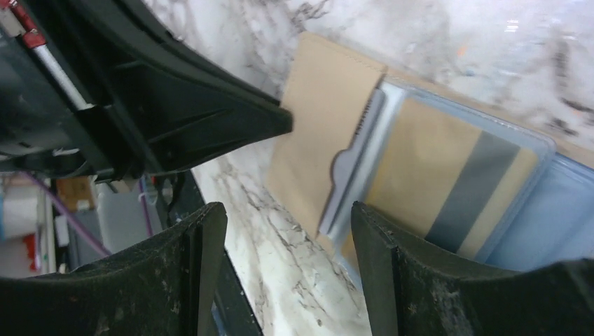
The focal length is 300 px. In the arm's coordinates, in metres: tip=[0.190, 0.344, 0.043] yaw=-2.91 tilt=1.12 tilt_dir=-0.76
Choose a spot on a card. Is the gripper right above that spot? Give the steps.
Card: at (448, 178)
Going straight down, the gripper lands at: (327, 203)
Error right in the image ≈ 0.066 m
Error up in the image ≈ 0.015 m
Image right, in the arm's axes = (cos(yaw), sin(yaw)) = (cos(-2.91), sin(-2.91)) = (-0.973, -0.230)
Image up, in the arm's axes = (-sin(yaw), cos(yaw)) = (0.230, -0.973)
Move = error right × image right + error up × image up = 0.066 × (-0.973, -0.230) + 0.015 × (0.230, -0.973) = (-0.061, -0.030) m
Target = tip + move = (0.190, 0.344) + (-0.061, -0.030) = (0.129, 0.314) m
Length of the move = √((-0.061)² + (-0.030)²) = 0.068 m
Lined up (within 0.02 m)? 0.068 ≥ 0.02, so no
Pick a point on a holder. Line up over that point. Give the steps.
Holder: at (319, 119)
Going straight down, the gripper lands at: (327, 203)
Error right in the image ≈ -0.003 m
Error up in the image ≈ 0.046 m
Image right, in the arm's axes = (cos(yaw), sin(yaw)) = (cos(-2.91), sin(-2.91)) = (-0.973, -0.230)
Image up, in the arm's axes = (-sin(yaw), cos(yaw)) = (0.230, -0.973)
Move = error right × image right + error up × image up = -0.003 × (-0.973, -0.230) + 0.046 × (0.230, -0.973) = (0.013, -0.044) m
Target = tip + move = (0.190, 0.344) + (0.013, -0.044) = (0.203, 0.300) m
Length of the move = √(0.013² + (-0.044)²) = 0.046 m
Lined up to begin with (within 0.02 m)? 0.046 ≥ 0.02, so no
